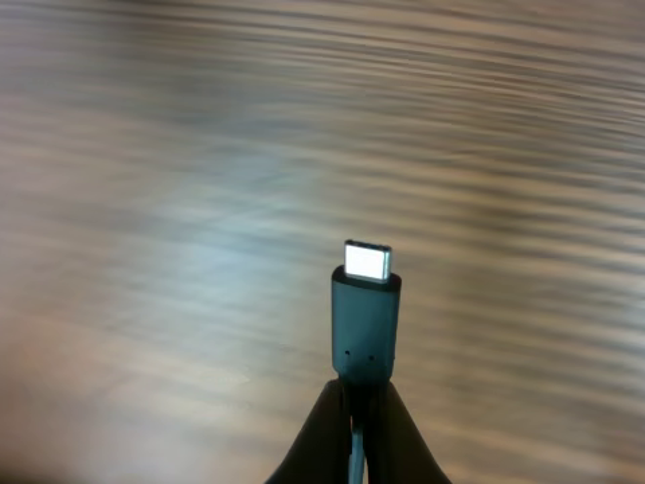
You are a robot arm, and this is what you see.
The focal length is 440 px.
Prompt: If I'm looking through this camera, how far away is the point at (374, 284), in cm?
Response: 8.3cm

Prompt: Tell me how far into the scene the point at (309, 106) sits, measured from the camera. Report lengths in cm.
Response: 11.3cm

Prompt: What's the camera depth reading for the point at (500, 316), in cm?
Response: 12.8cm

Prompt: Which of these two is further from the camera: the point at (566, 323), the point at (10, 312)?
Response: The point at (10, 312)

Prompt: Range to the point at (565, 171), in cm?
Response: 10.3cm

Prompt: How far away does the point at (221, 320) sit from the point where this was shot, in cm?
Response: 16.0cm

